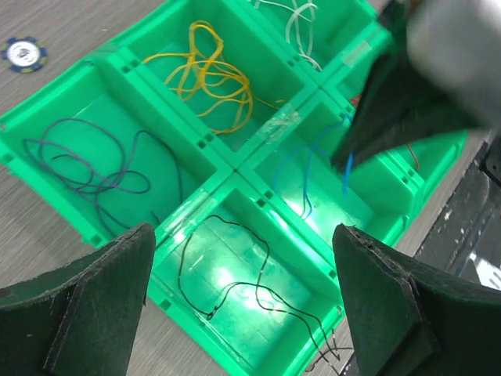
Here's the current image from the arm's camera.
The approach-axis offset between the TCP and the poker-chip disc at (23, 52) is 0.239 m.
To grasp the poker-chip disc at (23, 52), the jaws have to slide left.
